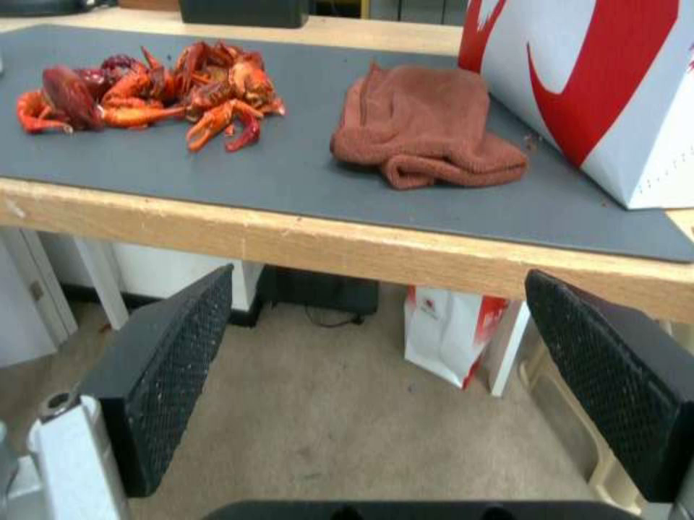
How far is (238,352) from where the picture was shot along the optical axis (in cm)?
113.7

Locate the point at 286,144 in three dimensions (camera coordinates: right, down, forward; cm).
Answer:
(-5.0, -7.4, 29.3)

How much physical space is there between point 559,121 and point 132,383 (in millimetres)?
319

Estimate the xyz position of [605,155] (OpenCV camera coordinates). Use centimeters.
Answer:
(18.2, -5.6, 24.5)

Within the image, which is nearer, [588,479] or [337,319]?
[588,479]

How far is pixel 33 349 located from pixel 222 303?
4.529 feet

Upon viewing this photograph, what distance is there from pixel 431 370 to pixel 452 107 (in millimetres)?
890

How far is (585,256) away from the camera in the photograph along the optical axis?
0.674 feet

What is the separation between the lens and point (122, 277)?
1203 mm

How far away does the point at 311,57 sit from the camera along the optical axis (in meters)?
0.493

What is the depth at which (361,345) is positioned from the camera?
3.765ft

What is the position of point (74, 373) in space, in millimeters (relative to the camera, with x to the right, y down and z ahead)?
(-837, 257, 1070)

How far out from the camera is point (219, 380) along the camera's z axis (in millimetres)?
1073

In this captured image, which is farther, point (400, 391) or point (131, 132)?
point (400, 391)

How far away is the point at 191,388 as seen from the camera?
3.71 inches

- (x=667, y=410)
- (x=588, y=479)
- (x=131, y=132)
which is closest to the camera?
(x=667, y=410)

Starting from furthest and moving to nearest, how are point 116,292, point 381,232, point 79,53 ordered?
point 116,292 → point 79,53 → point 381,232

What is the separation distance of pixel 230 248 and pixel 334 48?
0.392m

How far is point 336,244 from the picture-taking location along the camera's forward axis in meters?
0.220

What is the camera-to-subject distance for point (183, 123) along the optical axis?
12.33 inches

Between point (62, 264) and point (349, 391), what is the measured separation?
3.435ft

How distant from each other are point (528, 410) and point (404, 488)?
419 millimetres
